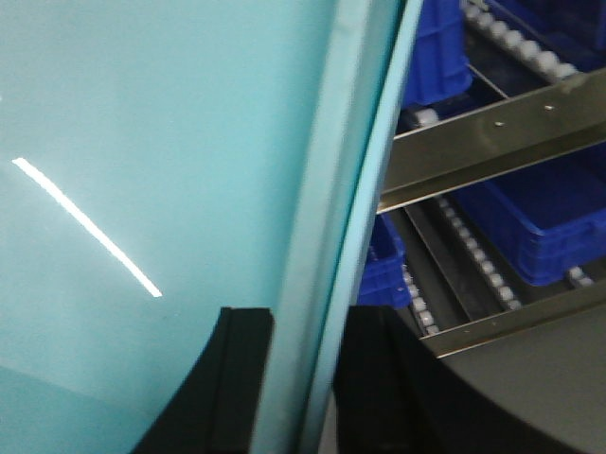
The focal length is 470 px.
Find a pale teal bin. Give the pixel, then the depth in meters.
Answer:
[341, 161], 0.112 meters

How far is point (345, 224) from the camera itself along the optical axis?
11.9cm

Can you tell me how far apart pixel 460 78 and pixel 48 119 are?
1.496 ft

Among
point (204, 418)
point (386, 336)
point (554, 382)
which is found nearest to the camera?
point (204, 418)

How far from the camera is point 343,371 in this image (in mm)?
93

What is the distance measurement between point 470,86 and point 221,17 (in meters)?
0.457

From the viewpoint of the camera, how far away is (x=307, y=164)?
0.365 ft

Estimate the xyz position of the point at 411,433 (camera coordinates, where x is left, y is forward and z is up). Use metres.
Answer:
(-0.018, 0.077, -0.036)

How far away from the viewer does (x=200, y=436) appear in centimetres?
7.2

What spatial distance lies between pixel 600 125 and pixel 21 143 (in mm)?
539

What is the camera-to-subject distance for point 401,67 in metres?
0.123

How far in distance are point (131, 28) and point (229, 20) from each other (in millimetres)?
37

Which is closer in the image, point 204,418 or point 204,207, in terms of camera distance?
point 204,418

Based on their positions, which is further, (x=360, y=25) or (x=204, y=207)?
(x=204, y=207)

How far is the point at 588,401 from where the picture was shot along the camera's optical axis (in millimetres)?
966

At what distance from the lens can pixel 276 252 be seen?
176mm

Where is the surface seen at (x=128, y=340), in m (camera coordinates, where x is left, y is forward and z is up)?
(0.068, 0.183, -0.050)

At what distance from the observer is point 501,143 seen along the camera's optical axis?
0.497 metres
